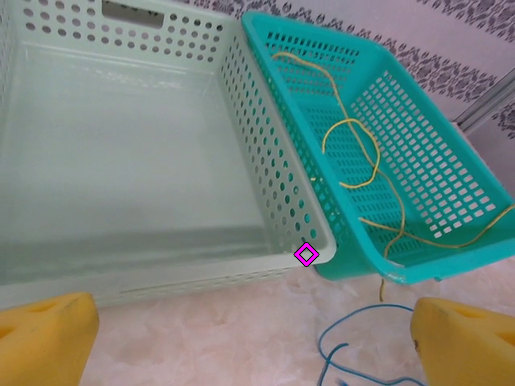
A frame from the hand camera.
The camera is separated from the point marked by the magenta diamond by 23.2 cm.
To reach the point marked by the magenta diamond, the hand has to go right.
